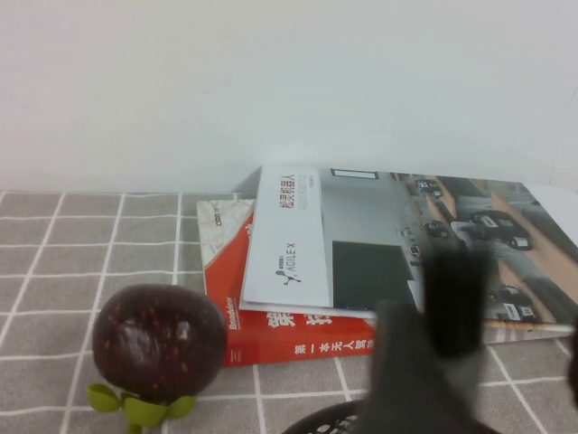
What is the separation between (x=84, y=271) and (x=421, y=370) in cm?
35.5

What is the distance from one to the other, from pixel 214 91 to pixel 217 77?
12 millimetres

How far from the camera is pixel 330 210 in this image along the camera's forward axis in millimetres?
449

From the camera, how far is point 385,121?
468mm

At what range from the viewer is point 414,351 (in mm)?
86

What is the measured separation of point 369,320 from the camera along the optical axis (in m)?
0.335

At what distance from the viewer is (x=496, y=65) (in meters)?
0.448

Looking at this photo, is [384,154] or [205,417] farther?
[384,154]

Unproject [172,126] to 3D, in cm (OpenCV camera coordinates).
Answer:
(-9.1, -8.0, 44.7)

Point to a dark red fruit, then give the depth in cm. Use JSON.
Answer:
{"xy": [158, 344], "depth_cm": 25.6}

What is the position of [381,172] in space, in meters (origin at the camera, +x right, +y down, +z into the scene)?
(0.091, -0.048, 0.505)

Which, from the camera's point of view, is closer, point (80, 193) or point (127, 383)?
point (127, 383)

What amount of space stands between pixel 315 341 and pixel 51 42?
0.937 feet

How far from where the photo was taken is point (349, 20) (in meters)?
0.416

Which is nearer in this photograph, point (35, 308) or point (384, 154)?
point (35, 308)

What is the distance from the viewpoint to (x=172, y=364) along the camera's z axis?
0.255 meters

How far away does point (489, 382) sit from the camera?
31.8 centimetres

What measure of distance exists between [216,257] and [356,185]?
0.159m
